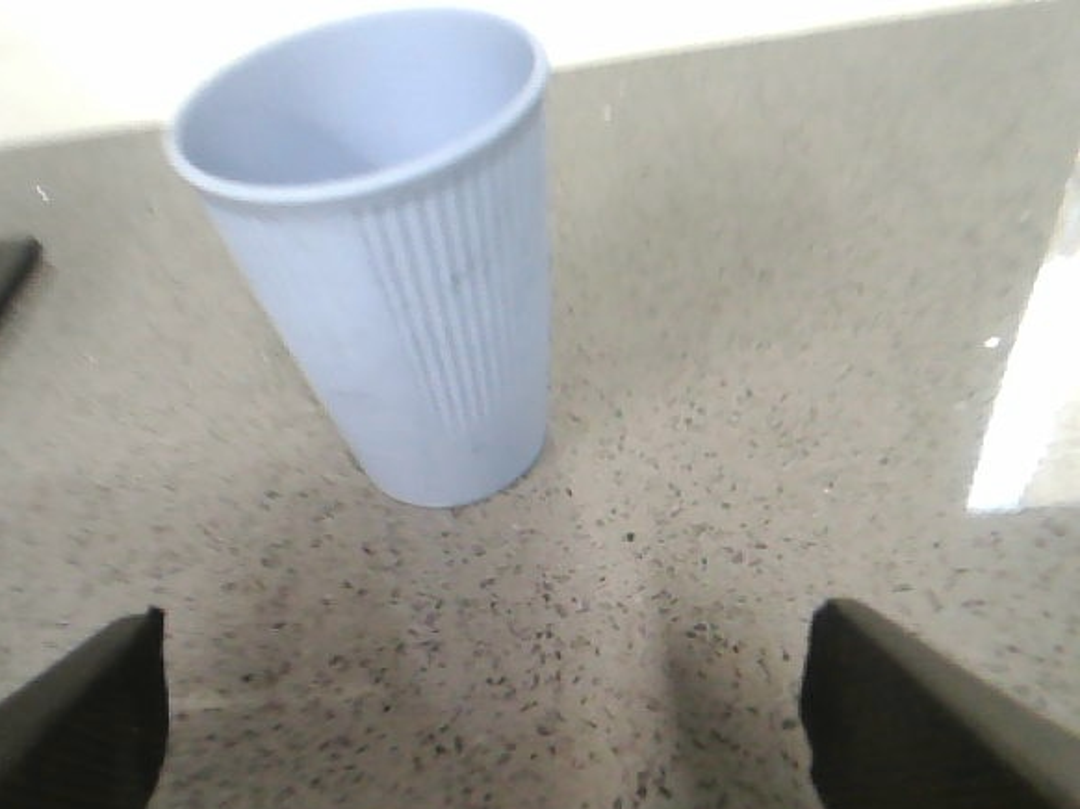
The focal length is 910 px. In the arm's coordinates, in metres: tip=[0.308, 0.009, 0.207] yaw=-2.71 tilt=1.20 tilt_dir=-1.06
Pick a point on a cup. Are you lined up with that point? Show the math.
Cup: pixel (360, 158)
Where the gripper would land, going straight down: below the picture
Gap right in the picture: about -0.032 m
Gap up in the picture: about 0.155 m
Picture right, in the arm's axes = (cos(yaw), sin(yaw)) = (cos(-2.71), sin(-2.71)) = (-0.908, -0.418)
Picture up, in the arm's axes = (-sin(yaw), cos(yaw)) = (0.418, -0.908)
Move = gap right * picture right + gap up * picture up = -0.032 * (-0.908, -0.418) + 0.155 * (0.418, -0.908) = (0.094, -0.127) m
New position = tip + move = (0.308, 0.009) + (0.094, -0.127) = (0.402, -0.118) m
Length of the move = sqrt(0.094^2 + (-0.127)^2) = 0.158 m
Lined up (within 0.02 m)? 0.158 >= 0.02, so no
